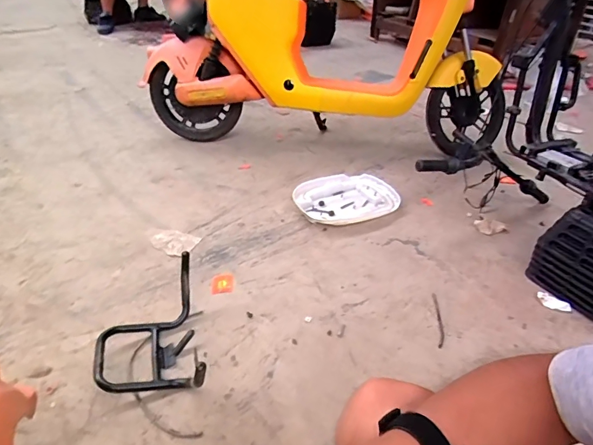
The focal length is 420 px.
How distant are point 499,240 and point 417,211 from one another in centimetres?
28.1

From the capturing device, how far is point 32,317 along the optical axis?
40.52 inches

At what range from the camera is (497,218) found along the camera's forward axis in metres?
1.375

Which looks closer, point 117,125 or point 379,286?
point 379,286

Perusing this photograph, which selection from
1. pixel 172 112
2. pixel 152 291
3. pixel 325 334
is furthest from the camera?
pixel 172 112

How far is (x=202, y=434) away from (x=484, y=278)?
2.667 ft

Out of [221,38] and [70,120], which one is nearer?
[221,38]

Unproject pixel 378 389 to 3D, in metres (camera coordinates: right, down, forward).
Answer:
(0.075, 0.152, 0.376)

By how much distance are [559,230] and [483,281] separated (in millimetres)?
233

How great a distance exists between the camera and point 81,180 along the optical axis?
5.046 ft

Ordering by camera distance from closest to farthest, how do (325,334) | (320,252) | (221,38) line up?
1. (325,334)
2. (320,252)
3. (221,38)

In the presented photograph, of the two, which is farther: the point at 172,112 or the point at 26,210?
the point at 172,112

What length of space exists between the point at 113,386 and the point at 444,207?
1111 millimetres

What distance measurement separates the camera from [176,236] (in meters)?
1.283

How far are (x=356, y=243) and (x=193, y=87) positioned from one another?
89.1cm

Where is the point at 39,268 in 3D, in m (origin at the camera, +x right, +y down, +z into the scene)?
(-0.675, 0.123, 1.177)

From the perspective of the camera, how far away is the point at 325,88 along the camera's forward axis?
1627 millimetres

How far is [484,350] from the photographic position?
0.949 metres

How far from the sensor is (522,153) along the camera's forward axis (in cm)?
115.5

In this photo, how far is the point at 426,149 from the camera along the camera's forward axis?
184.8 centimetres

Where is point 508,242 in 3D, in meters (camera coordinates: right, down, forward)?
(0.666, 0.063, 1.272)

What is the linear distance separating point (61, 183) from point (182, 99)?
0.533 metres

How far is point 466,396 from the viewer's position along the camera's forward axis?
1.020 ft
